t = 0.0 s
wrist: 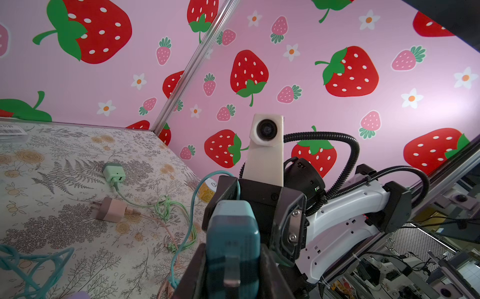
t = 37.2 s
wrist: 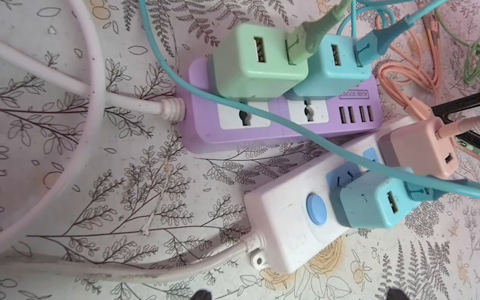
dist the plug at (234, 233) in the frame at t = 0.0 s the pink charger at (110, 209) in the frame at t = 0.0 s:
0.383 metres.
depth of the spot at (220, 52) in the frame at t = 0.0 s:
0.756 metres.
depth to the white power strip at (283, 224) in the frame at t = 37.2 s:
0.188 metres.
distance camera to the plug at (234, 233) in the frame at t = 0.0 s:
0.083 metres.
